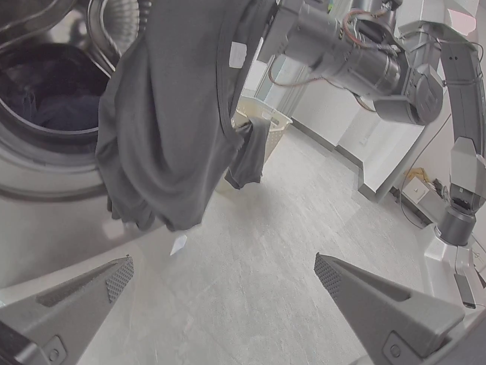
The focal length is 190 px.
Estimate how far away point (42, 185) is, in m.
0.224
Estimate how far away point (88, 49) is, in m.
0.378
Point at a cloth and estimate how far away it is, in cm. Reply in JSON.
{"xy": [246, 168], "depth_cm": 66.3}
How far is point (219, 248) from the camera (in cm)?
59.3
